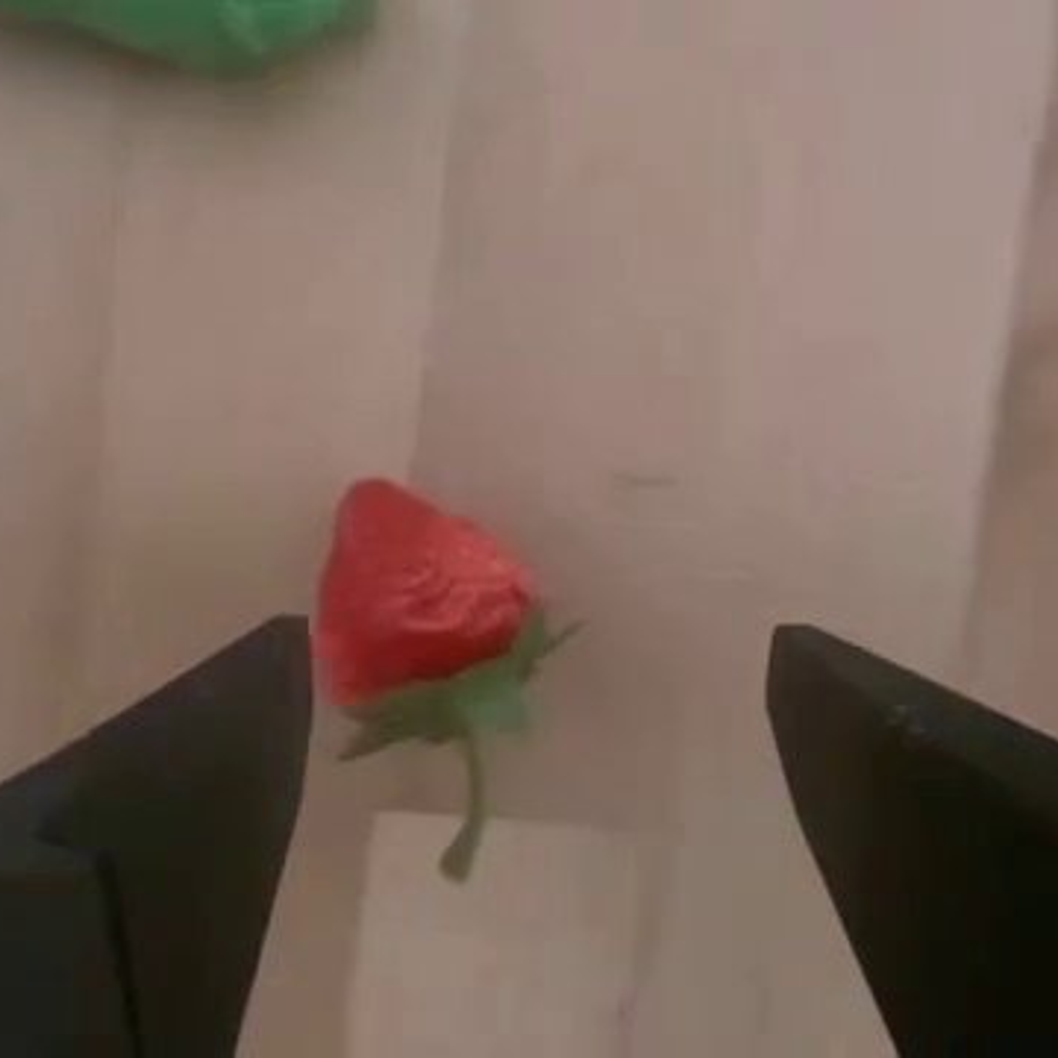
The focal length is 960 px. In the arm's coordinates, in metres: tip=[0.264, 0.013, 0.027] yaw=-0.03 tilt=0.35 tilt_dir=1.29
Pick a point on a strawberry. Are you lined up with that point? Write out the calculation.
Strawberry: at (433, 642)
Where the gripper would land: (510, 657)
Gap right in the picture ≈ -0.011 m
Gap up in the picture ≈ 0.003 m
Picture right, in the arm's axes = (cos(yaw), sin(yaw)) = (cos(-0.03), sin(-0.03)) = (1.000, -0.030)
Picture up, in the arm's axes = (-sin(yaw), cos(yaw)) = (0.030, 1.000)
Move = gap right × picture right + gap up × picture up = -0.011 × (1.000, -0.030) + 0.003 × (0.030, 1.000) = (-0.011, 0.003) m
Target = tip + move = (0.264, 0.013) + (-0.011, 0.003) = (0.253, 0.016) m
Length of the move = √((-0.011)² + 0.003²) = 0.011 m
Lined up (within 0.02 m)? 0.011 < 0.02, so yes
